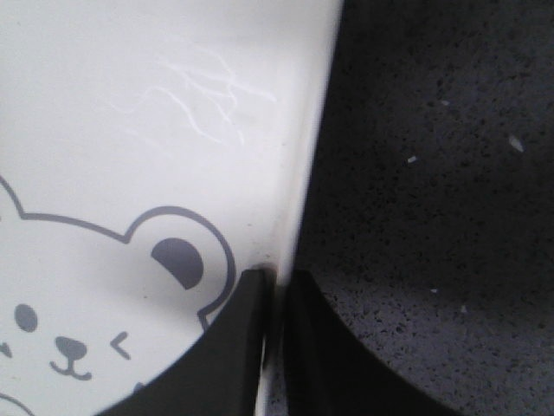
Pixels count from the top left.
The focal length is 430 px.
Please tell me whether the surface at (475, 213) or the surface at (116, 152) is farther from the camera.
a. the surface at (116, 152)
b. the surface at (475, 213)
b
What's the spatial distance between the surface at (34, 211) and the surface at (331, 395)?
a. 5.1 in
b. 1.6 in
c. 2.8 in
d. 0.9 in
a
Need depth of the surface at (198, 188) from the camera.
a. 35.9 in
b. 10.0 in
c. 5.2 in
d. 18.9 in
c
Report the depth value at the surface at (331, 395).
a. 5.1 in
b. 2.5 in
b
